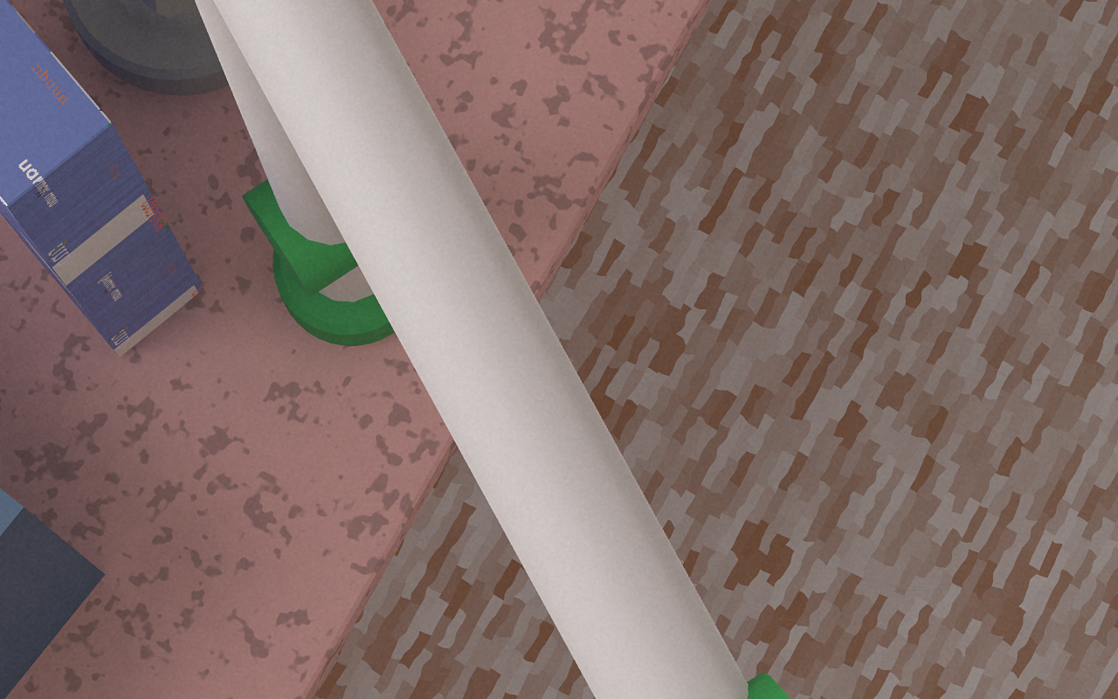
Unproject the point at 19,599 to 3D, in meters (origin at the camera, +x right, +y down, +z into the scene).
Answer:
(-0.238, 0.110, 1.341)

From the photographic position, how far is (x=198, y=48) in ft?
4.832

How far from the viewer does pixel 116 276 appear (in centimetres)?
136.3

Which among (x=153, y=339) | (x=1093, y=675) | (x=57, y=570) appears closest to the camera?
(x=57, y=570)

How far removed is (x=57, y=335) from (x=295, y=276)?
0.181 metres

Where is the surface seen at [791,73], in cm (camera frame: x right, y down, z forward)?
(16.9, -20.0, 220.5)

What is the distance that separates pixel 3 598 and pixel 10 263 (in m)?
0.232

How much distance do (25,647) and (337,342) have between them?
0.681ft

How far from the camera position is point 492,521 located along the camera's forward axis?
214.1 cm

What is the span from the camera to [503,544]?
2138mm

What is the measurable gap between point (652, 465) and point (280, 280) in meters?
0.734

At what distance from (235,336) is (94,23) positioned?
0.167m

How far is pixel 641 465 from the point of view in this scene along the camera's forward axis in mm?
2149

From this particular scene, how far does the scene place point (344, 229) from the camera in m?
0.916

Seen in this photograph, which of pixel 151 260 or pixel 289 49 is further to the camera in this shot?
pixel 151 260

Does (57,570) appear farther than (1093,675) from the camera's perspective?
No

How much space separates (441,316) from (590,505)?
71 mm

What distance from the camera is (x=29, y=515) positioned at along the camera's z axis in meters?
1.258

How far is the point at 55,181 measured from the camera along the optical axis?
1.199m

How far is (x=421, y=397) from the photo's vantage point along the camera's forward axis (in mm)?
1474

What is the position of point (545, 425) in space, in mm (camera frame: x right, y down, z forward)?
(-4, 23, 901)

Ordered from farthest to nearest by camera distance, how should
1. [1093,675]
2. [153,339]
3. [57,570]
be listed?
[1093,675], [153,339], [57,570]
